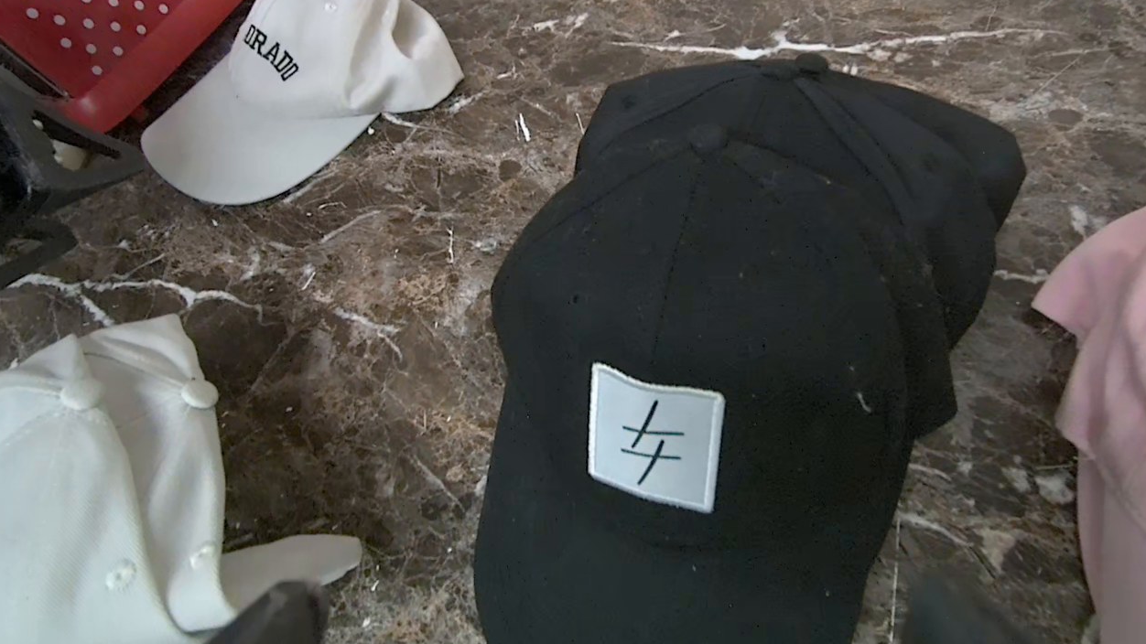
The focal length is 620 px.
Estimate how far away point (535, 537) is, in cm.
26.1
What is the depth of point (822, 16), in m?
0.430
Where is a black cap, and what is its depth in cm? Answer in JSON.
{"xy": [721, 322], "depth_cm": 20.6}
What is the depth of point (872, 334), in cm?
20.8
